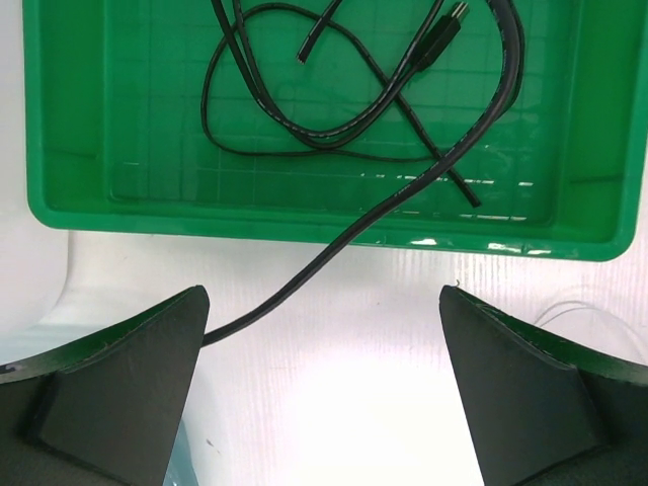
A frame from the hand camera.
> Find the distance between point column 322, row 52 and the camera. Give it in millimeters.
286 mm
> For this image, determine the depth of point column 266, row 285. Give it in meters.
0.310 m
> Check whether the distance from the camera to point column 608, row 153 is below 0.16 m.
no
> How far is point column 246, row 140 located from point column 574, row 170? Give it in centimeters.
23.2 cm
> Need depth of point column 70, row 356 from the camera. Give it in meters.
0.082 m
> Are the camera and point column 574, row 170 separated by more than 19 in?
no
